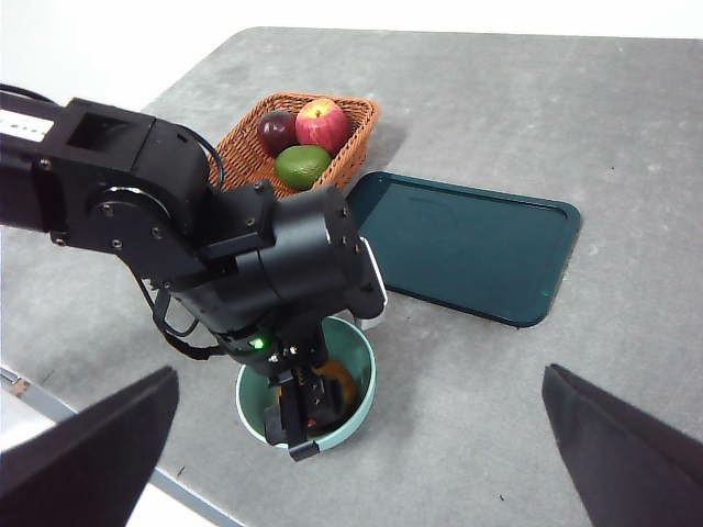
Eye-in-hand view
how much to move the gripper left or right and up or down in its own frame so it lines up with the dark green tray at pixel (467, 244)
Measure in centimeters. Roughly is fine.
11 right, then 10 down
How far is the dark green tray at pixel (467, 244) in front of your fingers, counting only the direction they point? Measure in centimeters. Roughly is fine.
40
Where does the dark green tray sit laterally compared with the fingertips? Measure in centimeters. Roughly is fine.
11 right
